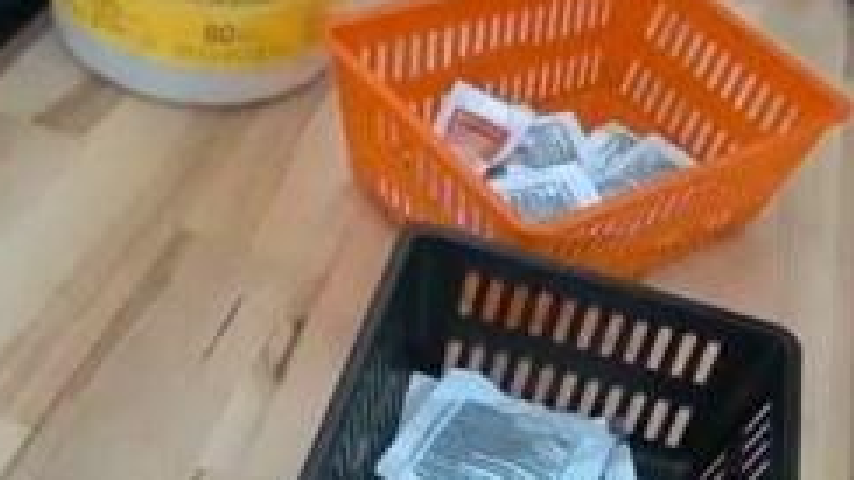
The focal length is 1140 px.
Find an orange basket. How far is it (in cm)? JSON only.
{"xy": [596, 36], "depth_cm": 45.2}
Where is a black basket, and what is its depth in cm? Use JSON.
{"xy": [603, 348], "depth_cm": 32.6}
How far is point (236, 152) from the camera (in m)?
0.404
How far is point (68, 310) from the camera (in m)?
0.340
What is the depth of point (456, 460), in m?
0.311
